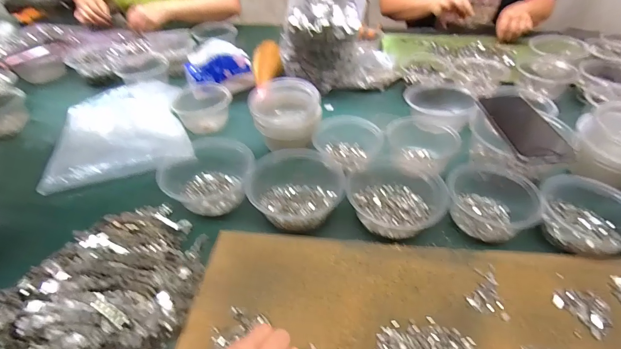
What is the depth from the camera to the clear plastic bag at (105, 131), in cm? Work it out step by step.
Edges: (36, 188), (193, 151)
Actual size parallel to the image plane ≈ 31.8 cm
Size in pixels = √((193 − 36)² + (188 − 151)²) = 161 px
Focal length ≈ 320 px
Depth = focal length × actual size / size in pixels = 320 × 31.8 / 161 = 63.2 cm
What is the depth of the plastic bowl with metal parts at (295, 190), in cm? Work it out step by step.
Edges: (245, 190), (345, 190)
Actual size parallel to the image plane ≈ 14.8 cm
Size in pixels = 345 − 245 = 100 px
Depth = focal length × actual size / size in pixels = 320 × 14.8 / 100 = 47.4 cm
